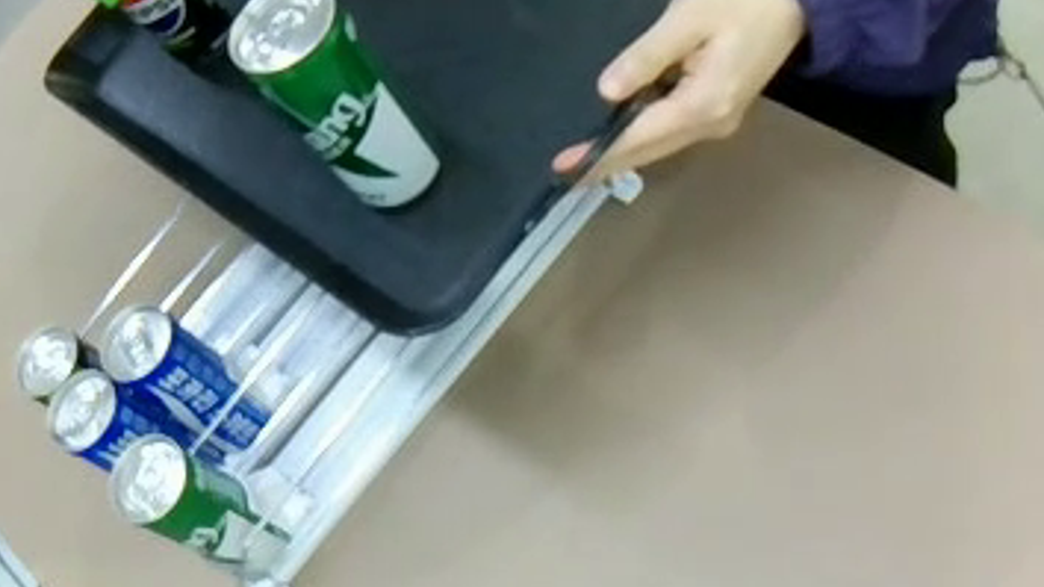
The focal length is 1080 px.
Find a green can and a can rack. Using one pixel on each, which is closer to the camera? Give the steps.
Green can: pixel (175, 497), depth ≈ 58.1 cm
Can rack: pixel (346, 387), depth ≈ 72.8 cm
Compare the depths: 58.1 < 72.8
Answer: green can
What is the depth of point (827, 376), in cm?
63.0
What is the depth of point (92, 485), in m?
0.785
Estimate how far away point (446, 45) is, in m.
0.609
